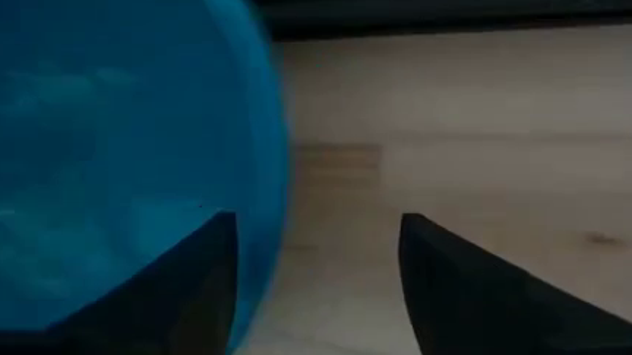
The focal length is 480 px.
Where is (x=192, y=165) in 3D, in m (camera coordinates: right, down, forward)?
(-0.044, -0.004, 0.167)

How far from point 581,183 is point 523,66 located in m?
0.039

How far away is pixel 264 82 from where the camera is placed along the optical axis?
119 millimetres

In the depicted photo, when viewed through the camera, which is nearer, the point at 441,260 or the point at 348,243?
the point at 441,260

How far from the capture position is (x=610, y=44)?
14.6 centimetres

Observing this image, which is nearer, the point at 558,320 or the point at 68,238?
the point at 558,320

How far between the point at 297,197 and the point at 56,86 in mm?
102

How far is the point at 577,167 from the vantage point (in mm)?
148

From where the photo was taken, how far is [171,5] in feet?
0.490

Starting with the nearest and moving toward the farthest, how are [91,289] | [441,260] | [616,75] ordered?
[441,260] → [616,75] → [91,289]

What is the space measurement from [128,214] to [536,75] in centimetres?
14.7

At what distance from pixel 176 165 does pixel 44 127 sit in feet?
0.185

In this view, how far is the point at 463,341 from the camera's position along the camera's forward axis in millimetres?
80

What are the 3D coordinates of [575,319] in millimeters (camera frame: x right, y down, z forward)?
(33, 18, 65)

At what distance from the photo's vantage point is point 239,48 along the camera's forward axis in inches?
4.77

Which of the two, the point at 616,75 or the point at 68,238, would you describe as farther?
the point at 68,238

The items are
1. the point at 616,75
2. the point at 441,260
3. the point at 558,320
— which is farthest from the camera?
the point at 616,75

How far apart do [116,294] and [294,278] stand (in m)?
0.114

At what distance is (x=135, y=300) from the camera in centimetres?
6.3

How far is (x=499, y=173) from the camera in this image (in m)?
0.154

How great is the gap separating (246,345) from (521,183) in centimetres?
11.2

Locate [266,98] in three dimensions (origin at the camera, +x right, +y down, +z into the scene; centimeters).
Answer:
(-1.3, -2.0, 11.8)

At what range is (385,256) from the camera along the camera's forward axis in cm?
16.5
